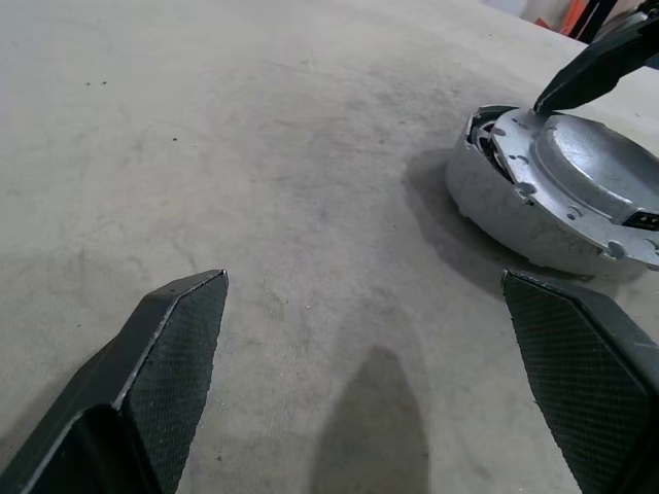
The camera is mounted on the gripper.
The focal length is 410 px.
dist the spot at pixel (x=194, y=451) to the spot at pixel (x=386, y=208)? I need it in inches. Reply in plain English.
It's about 4.4 inches.
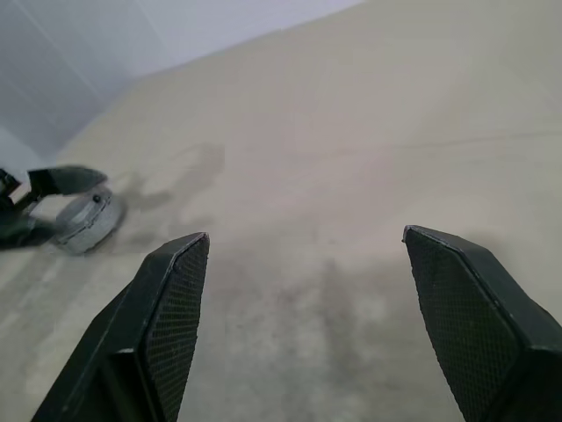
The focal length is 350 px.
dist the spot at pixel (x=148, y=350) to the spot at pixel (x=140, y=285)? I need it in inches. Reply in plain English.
It's about 0.6 inches.
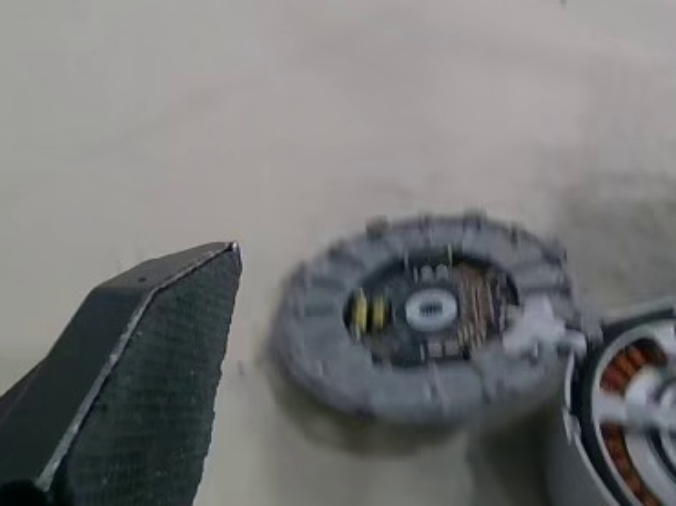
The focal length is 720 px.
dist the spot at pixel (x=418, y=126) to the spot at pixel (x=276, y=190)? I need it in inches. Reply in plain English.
It's about 3.3 inches.
